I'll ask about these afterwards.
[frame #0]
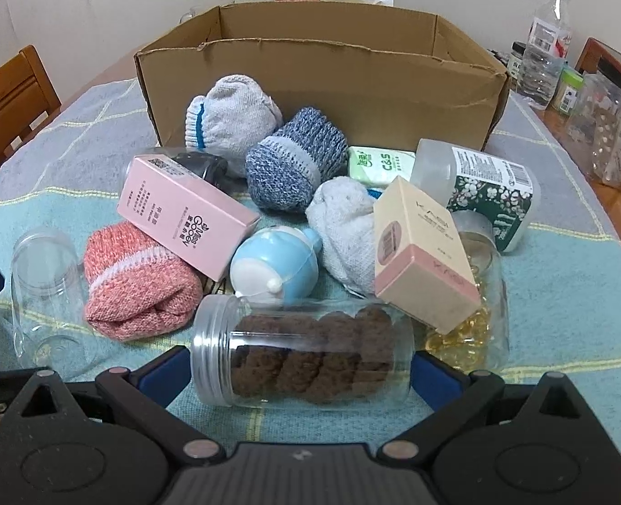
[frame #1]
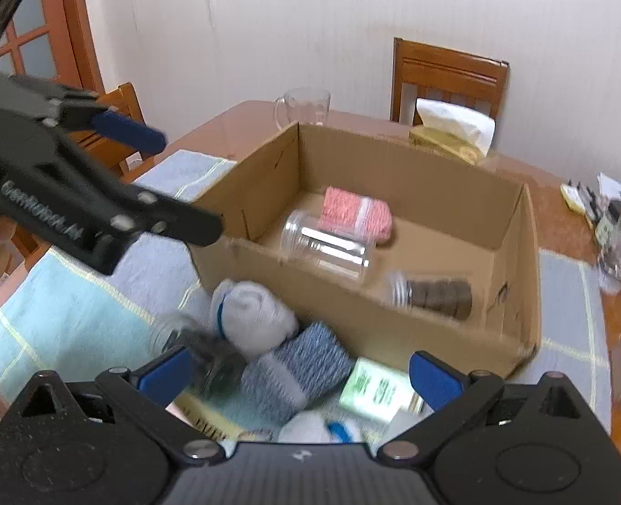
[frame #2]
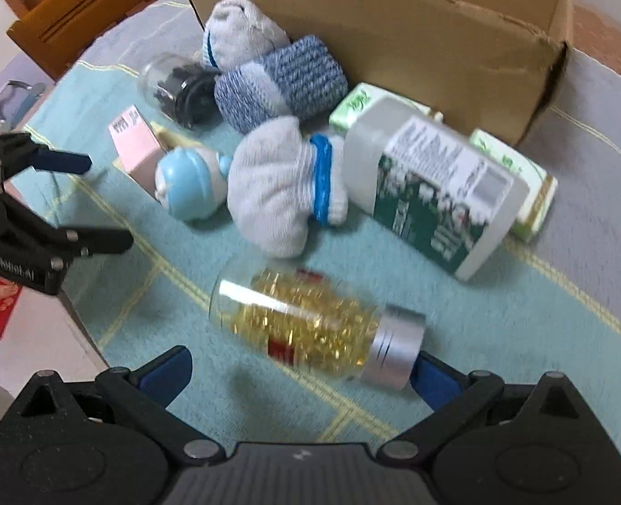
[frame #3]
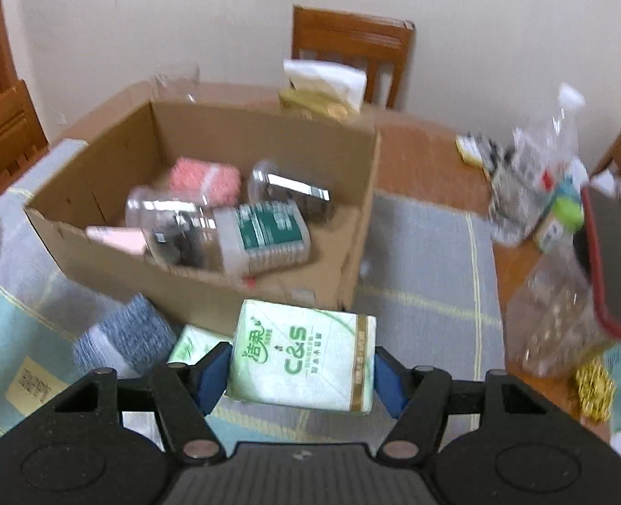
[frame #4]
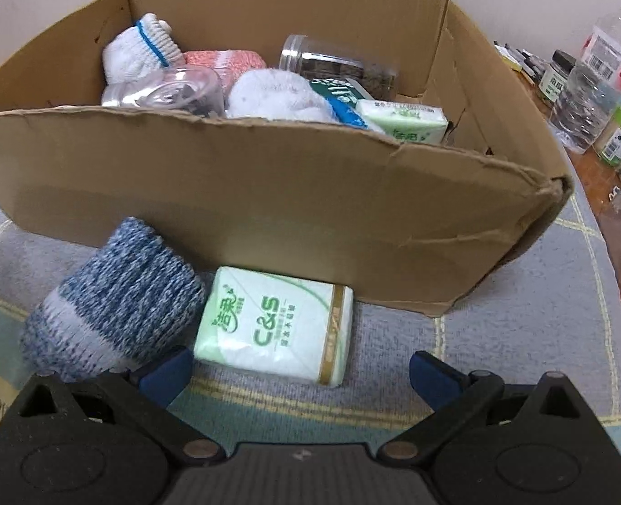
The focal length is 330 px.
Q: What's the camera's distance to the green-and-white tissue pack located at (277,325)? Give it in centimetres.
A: 13.8
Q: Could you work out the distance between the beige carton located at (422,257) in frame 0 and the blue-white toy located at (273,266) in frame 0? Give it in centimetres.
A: 7.2
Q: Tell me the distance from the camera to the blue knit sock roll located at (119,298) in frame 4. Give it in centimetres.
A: 11.3
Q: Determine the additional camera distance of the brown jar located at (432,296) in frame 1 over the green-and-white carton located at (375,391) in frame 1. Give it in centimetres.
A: 3.9
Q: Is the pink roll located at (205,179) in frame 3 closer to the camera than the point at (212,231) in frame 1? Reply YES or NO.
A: NO
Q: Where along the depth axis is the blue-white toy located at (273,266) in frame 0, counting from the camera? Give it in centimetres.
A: 16.2
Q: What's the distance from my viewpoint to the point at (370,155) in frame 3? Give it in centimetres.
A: 34.2
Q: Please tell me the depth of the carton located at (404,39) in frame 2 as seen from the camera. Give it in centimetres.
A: 16.0
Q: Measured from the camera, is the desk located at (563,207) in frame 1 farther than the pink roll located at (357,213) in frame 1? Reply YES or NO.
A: YES
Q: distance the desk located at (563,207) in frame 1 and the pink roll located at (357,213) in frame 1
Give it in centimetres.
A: 41.4
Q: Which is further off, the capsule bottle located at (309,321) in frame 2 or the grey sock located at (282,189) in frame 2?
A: grey sock
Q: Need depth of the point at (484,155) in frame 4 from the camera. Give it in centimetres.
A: 8.0
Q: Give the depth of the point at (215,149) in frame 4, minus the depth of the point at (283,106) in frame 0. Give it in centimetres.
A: -15.3
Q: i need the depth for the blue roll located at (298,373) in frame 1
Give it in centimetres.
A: 23.2
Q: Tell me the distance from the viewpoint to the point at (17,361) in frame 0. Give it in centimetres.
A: 15.3
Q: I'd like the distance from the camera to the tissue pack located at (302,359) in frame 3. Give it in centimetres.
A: 11.7
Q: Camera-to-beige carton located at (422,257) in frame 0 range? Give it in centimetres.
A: 12.4
